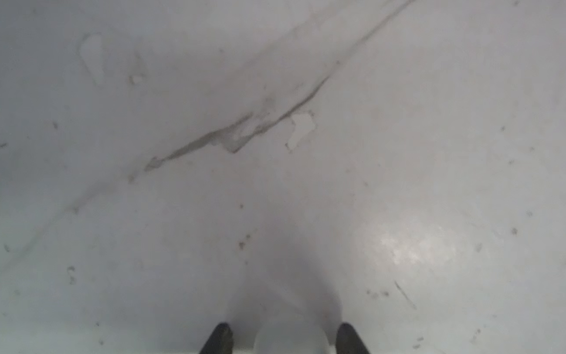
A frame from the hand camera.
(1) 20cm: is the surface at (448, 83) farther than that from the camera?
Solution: No.
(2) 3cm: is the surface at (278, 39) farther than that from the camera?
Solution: Yes.
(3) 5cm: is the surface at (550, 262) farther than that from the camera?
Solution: Yes.
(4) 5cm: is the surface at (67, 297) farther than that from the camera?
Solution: Yes.
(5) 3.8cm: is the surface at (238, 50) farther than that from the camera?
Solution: Yes.
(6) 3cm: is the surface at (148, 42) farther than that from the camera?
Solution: Yes.
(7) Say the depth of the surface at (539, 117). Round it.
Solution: From the viewpoint of this photo, the surface at (539, 117) is 8cm away.
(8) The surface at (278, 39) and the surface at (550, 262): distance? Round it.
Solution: The surface at (278, 39) and the surface at (550, 262) sit about 10cm from each other.
